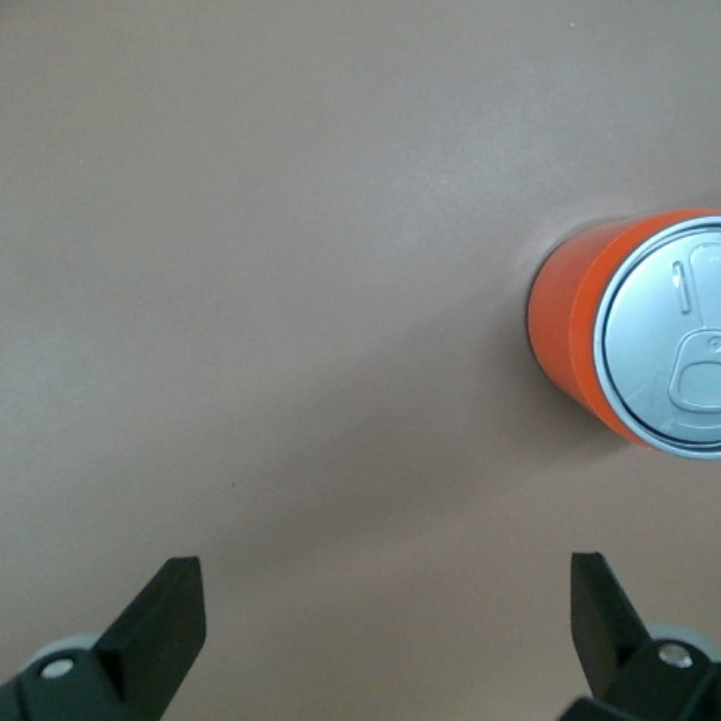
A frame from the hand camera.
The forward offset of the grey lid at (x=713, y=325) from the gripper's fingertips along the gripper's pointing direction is 26 centimetres.
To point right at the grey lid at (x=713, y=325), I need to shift 21 centimetres right and 4 centimetres up.
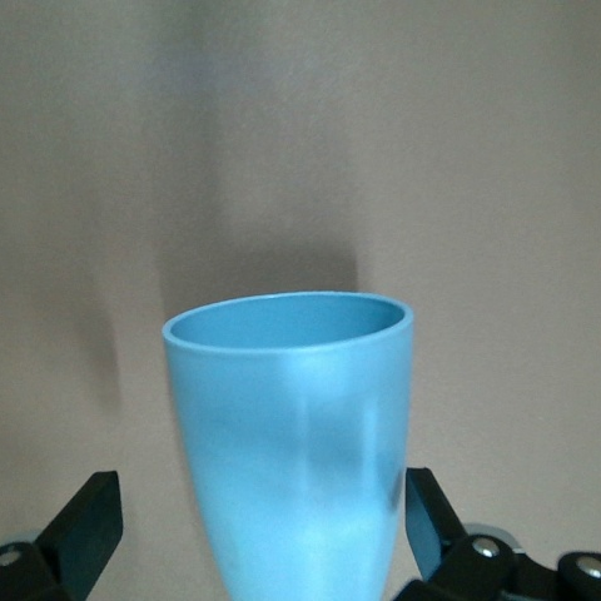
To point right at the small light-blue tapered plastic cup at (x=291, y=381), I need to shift 1 centimetre right and 4 centimetres up.
